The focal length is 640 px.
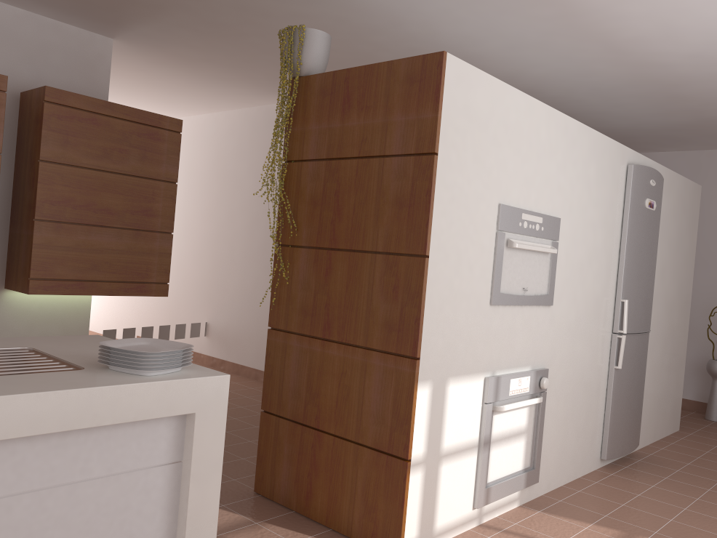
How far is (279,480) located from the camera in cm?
300

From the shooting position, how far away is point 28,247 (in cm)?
374

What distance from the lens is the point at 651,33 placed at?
3.41 metres

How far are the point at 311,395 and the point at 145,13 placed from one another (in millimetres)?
2493

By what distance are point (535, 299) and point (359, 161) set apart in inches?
45.1

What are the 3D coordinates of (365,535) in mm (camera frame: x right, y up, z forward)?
(28, -1088, 2639)

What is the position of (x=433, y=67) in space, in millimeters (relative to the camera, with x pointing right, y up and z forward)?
(292, 791, 2521)

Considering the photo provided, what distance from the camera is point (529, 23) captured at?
3428 mm

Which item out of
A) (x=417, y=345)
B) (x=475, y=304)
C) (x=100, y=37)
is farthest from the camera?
(x=100, y=37)

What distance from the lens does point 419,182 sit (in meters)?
2.54

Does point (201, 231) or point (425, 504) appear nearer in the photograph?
point (425, 504)

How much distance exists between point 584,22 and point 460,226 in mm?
1509

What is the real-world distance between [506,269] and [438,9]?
144 cm

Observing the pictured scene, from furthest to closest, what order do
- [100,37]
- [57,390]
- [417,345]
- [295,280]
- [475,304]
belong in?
[100,37] > [295,280] > [475,304] > [417,345] > [57,390]

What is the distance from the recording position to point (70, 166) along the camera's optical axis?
383cm

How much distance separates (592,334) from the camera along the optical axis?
3768 millimetres

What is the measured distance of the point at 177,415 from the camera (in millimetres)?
1810

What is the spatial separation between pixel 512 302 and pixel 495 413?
20.5 inches

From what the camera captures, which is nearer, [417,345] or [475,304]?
[417,345]

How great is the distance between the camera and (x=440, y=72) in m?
2.50

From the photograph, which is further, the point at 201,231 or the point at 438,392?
the point at 201,231

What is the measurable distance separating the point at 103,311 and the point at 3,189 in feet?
13.4

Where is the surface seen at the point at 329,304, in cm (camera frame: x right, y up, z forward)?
(-13, -16, 284)
